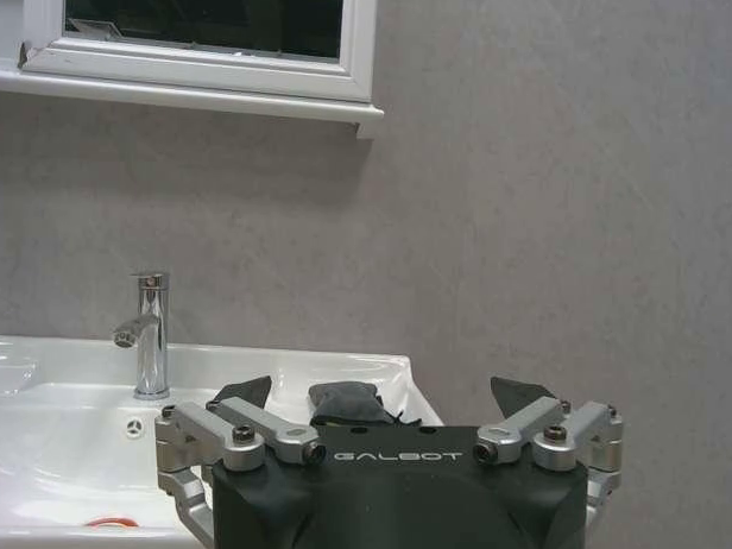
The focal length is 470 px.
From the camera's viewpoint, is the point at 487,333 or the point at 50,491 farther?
the point at 487,333

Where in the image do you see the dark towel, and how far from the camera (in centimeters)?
[348,402], 58.6 centimeters

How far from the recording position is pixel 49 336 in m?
0.724

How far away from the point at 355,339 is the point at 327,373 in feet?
0.252

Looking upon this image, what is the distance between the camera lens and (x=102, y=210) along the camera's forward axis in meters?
0.726

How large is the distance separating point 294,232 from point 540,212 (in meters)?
0.420

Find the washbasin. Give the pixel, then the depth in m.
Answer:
(56, 359), 0.701 m

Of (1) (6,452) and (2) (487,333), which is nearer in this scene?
(1) (6,452)

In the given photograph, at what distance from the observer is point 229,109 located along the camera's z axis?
648 mm

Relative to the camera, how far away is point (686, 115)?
808 mm

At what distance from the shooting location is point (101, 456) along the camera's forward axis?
608 mm

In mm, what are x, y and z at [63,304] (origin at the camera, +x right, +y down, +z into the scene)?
(-485, 49, 725)

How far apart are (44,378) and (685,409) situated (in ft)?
3.550

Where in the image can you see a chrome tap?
(150, 336)

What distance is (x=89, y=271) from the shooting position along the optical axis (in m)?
0.727

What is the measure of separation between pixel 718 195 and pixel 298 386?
0.801 metres

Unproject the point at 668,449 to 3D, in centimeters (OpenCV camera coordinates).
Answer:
(54.7, 31.8, 83.1)

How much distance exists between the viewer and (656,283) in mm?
816

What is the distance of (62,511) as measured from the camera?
56.4cm
